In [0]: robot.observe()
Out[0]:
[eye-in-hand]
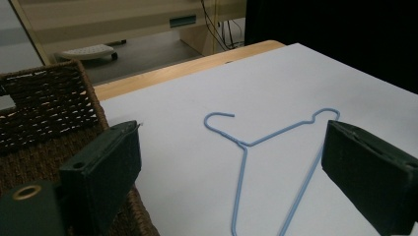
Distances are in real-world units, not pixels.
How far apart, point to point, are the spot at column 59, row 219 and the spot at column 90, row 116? 13.9 inches.
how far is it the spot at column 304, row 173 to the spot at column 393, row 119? 10.0 inches.
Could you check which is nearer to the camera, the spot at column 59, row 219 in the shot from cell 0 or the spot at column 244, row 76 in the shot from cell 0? The spot at column 59, row 219 in the shot from cell 0.
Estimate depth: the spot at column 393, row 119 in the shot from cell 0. 16.3 inches.
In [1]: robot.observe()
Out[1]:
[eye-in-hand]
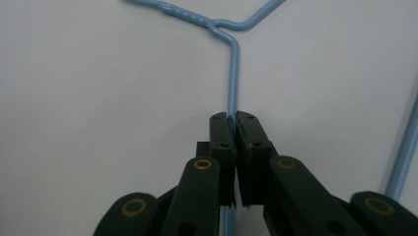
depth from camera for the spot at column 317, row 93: 4.4 inches.
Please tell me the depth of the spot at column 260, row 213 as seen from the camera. 3.9 inches.
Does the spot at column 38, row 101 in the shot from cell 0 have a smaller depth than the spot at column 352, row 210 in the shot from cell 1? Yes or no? No.
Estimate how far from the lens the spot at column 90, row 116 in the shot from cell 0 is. 14.1 inches.
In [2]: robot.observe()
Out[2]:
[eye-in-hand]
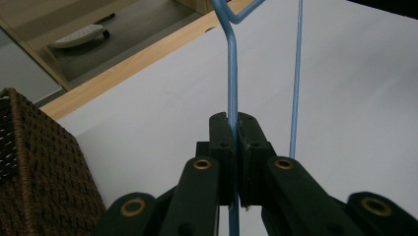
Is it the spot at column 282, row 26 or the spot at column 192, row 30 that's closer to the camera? The spot at column 282, row 26.
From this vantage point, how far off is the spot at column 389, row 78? 12.7 inches.
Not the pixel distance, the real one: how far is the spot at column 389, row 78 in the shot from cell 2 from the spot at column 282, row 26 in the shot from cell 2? 8.5 inches.
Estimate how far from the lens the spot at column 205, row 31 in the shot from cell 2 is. 19.7 inches.
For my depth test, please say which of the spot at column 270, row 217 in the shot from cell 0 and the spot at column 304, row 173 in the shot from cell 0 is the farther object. The spot at column 304, row 173 in the shot from cell 0.
